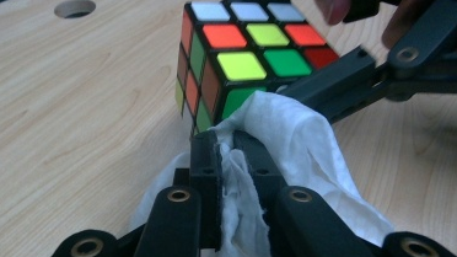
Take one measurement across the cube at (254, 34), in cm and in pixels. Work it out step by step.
Real size ≈ 8.7 cm
Edges: (177, 76), (298, 12)
Size in the image = sqrt((298 - 177)^2 + (76 - 12)^2) = 137 px
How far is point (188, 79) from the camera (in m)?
0.168
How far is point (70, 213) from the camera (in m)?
0.172
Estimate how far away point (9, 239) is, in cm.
16.2
